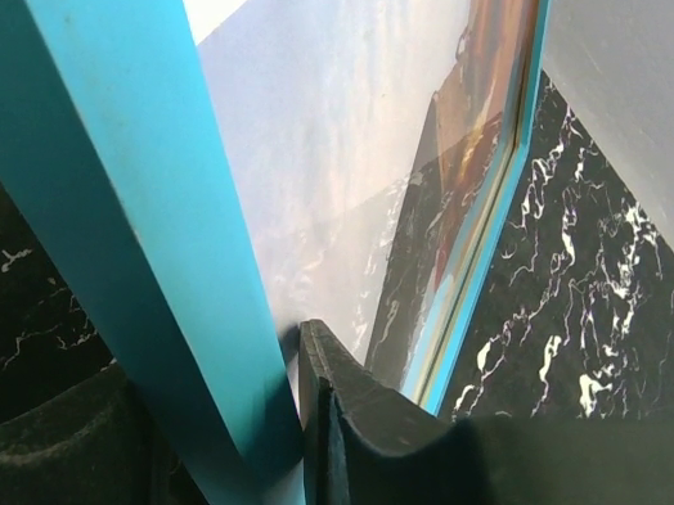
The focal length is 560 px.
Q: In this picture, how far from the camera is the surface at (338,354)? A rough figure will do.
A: 0.12 m
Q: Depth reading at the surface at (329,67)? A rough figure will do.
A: 0.15 m
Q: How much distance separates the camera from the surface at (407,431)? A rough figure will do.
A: 0.08 m
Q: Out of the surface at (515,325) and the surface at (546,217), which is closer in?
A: the surface at (515,325)
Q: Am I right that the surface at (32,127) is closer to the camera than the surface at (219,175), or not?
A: yes
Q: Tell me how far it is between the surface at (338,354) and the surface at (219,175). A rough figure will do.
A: 0.05 m
